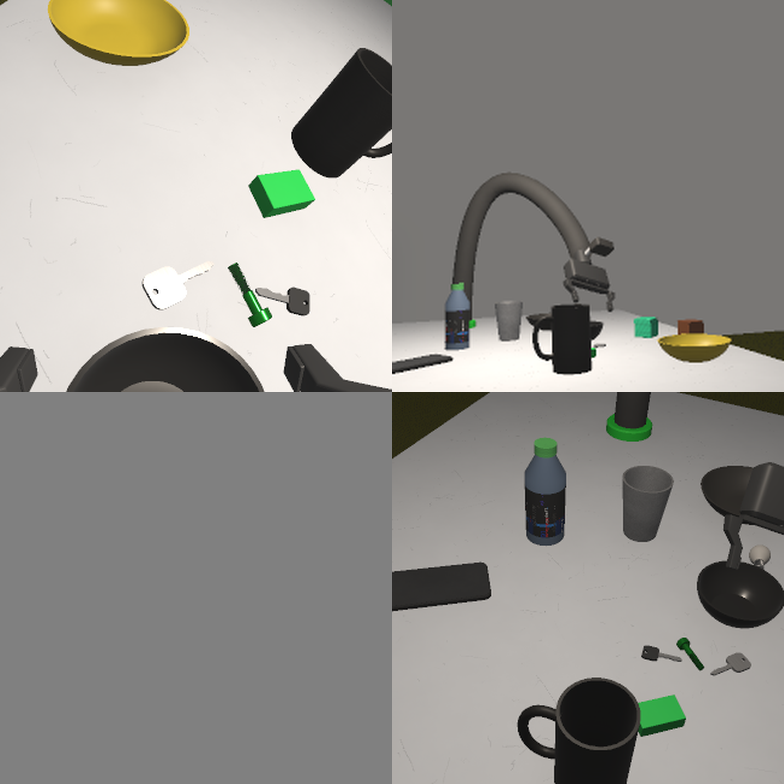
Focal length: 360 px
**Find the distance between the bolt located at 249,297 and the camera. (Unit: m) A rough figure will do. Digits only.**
0.23

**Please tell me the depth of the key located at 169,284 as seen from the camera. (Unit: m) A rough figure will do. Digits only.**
0.22

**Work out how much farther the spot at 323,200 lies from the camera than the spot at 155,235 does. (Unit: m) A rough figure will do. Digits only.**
0.08

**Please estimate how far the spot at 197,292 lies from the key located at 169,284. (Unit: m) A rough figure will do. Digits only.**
0.02

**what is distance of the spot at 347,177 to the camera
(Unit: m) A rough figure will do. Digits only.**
0.36

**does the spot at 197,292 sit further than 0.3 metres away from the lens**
No.

